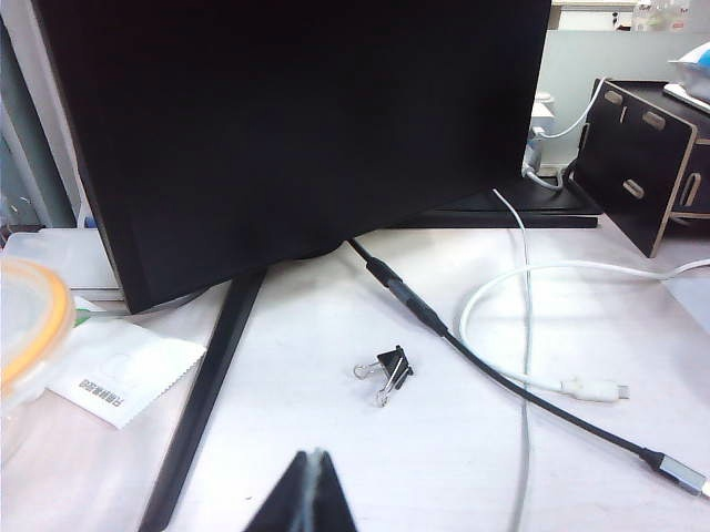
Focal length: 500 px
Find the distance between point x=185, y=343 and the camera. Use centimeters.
34.2 centimeters
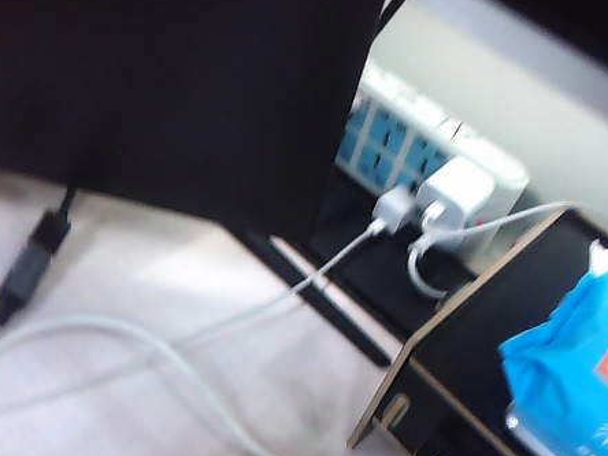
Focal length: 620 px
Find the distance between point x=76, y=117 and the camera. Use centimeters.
39.1 centimeters
